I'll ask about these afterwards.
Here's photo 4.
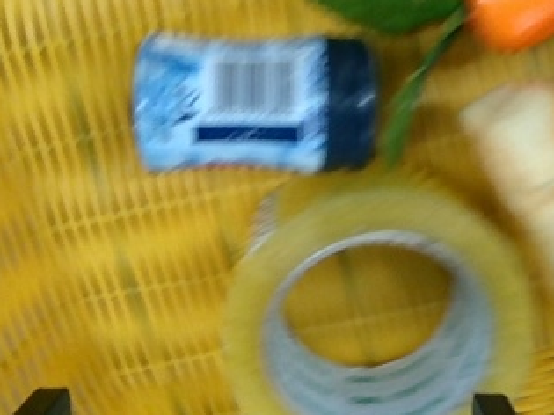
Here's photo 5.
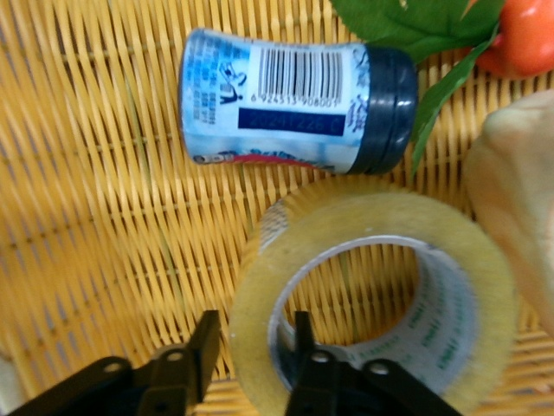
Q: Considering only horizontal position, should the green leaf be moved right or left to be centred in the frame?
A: left
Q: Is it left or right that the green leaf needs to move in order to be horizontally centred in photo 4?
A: left
